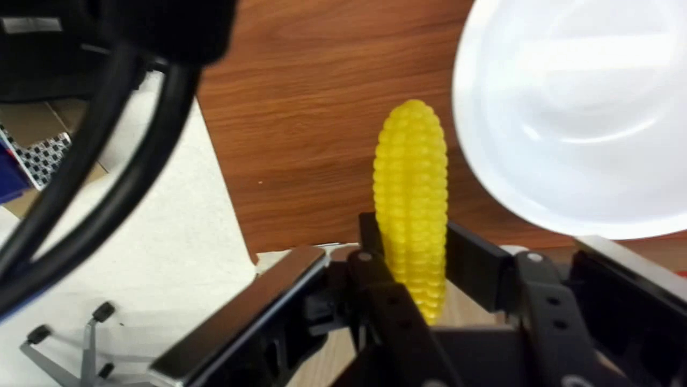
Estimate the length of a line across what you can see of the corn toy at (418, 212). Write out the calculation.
Physical size ~ 2.8 cm
Edges: (375, 211), (447, 213)
Size in the image = sqrt((447 - 375)**2 + (213 - 211)**2) = 72 px
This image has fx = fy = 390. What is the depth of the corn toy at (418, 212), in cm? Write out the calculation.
Distance = focal length * physical size / size in the image = 390 * 2.8 / 72 = 15.2 cm
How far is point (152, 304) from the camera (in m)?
1.614
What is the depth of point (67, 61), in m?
0.882
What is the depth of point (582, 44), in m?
0.268
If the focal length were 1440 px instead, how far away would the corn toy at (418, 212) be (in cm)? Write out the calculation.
Distance = focal length * physical size / size in the image = 1440 * 2.8 / 72 = 56.0 cm
